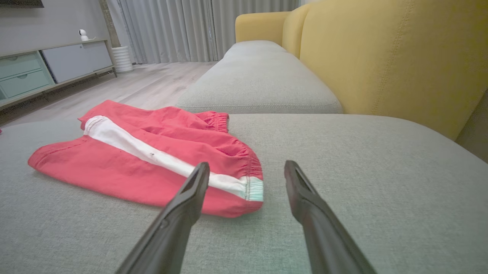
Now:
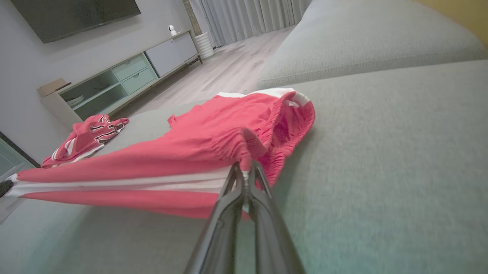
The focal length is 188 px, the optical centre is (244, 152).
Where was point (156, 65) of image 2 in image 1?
[54, 69]
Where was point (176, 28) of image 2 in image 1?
[89, 34]
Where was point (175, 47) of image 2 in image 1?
[84, 54]
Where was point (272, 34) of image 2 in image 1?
[196, 64]
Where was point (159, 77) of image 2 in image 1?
[56, 83]
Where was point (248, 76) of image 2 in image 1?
[168, 99]
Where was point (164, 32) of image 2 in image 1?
[72, 34]
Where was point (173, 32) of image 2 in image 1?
[84, 38]
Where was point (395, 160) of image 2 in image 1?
[269, 181]
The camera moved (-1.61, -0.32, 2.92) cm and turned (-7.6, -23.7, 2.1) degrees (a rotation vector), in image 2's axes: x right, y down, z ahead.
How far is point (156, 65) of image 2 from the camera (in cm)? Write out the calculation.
In image 1: (54, 69)
Lens distortion: too large to triangulate
Depth: about 222.2 cm
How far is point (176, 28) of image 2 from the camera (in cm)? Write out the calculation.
In image 1: (89, 34)
Lens distortion: too large to triangulate
Depth: about 292.4 cm
